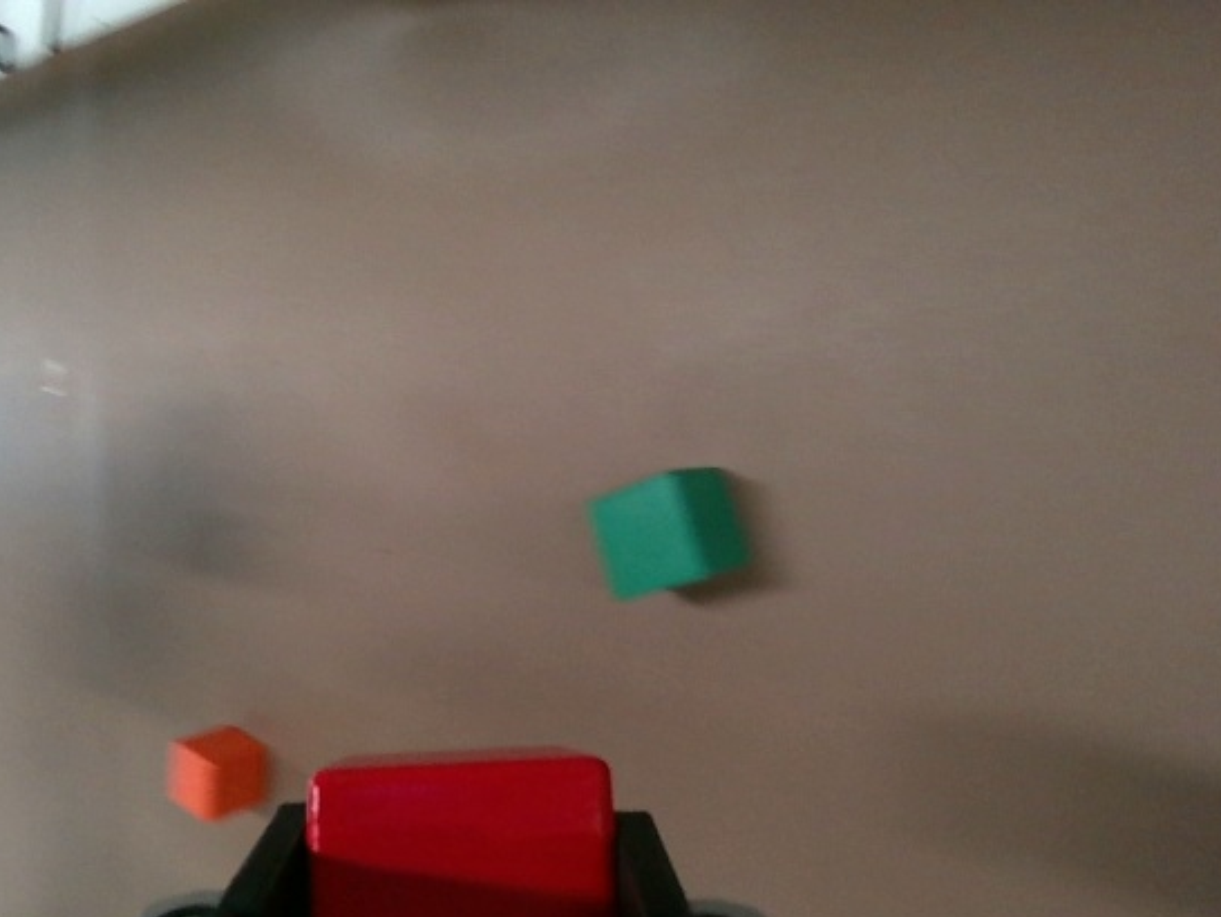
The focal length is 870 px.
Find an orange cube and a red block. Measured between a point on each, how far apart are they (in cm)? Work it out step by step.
Orange cube: at (218, 772), depth ≈ 62.1 cm
Red block: at (459, 884), depth ≈ 13.5 cm
Gap across the image ≈ 24.2 cm
Depth gap = 62.1 - 13.5 = 48.6 cm
Total distance = √(gap across the image² + depth gap²) = √(24.2² + 48.6²) = 54.3 cm
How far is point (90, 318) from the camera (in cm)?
77.1
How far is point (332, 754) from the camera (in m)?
0.614
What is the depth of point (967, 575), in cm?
35.3
